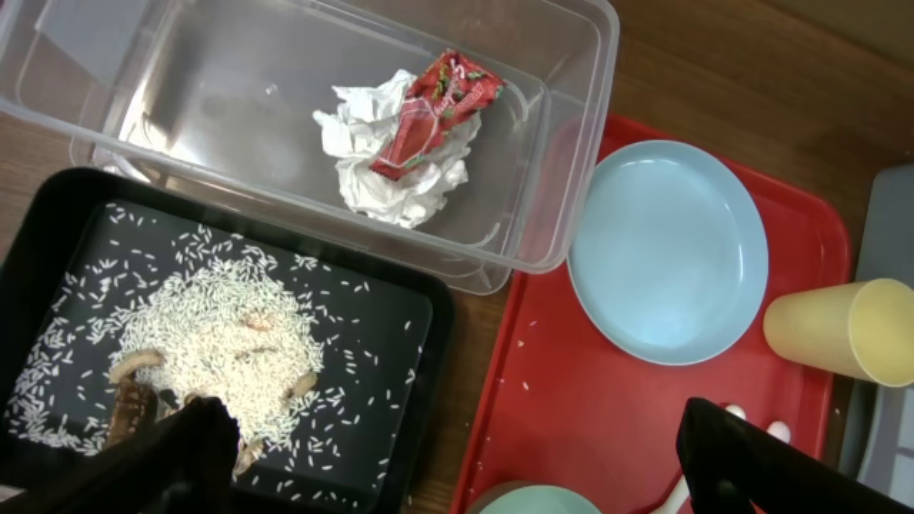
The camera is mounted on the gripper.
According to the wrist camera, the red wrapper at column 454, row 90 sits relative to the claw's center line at 33 mm up.
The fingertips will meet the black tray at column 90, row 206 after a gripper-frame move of 249 mm to the left, 33 mm down and 222 mm forward.
